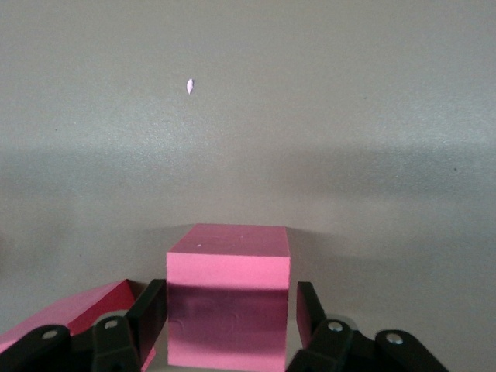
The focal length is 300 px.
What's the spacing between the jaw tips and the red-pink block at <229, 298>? About 21 millimeters.
